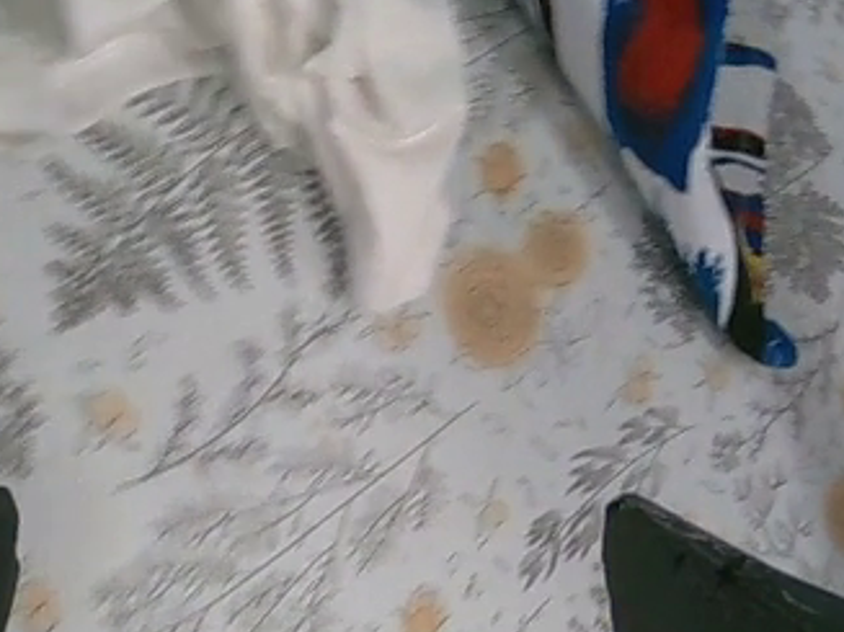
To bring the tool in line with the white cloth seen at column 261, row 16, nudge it left.
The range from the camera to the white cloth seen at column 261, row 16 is 301mm.
